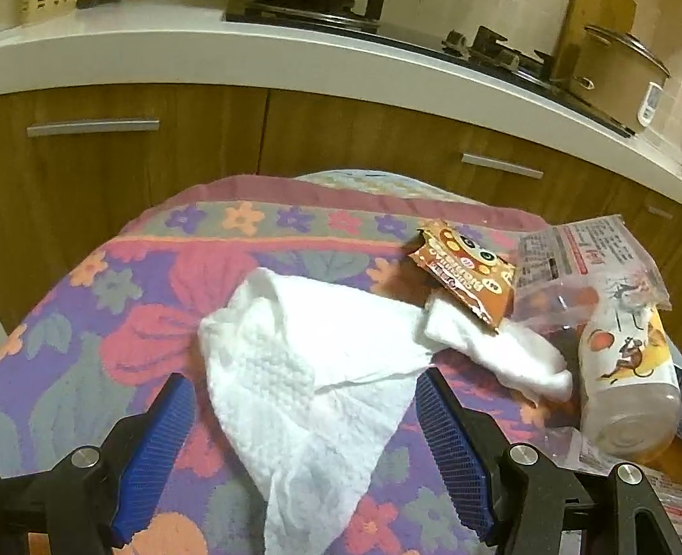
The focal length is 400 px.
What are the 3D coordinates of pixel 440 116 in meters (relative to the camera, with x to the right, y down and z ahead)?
(0.112, -0.176, 0.401)

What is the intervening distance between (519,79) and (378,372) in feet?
1.75

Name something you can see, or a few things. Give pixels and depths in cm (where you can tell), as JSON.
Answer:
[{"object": "kitchen counter", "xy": [179, 47], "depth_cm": 28.1}, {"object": "clear plastic bag", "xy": [589, 258]}, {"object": "plastic bottle", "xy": [627, 386], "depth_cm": 15.9}, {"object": "orange snack wrapper", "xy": [464, 271], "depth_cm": 25.0}, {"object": "flowered cloth", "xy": [154, 303], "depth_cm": 19.3}, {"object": "white paper towel", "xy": [307, 380], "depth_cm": 16.7}]

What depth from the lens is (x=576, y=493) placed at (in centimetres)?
6.6

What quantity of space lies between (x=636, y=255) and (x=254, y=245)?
0.27 metres

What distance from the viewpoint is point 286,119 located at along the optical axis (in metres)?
0.37

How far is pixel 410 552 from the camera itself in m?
0.14

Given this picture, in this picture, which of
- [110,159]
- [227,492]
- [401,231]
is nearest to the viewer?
[227,492]

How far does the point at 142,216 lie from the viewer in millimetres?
246

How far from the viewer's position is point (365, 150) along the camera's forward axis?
0.41 meters

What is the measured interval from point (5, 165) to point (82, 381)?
12.86 inches

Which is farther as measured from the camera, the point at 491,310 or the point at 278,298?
the point at 491,310

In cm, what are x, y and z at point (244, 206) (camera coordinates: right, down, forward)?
(-6.8, -5.0, 27.1)

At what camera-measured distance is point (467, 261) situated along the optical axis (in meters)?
0.26

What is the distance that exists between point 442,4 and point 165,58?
0.82 meters

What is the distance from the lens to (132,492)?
0.07m

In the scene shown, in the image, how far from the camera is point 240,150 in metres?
0.38

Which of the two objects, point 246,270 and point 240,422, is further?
point 246,270
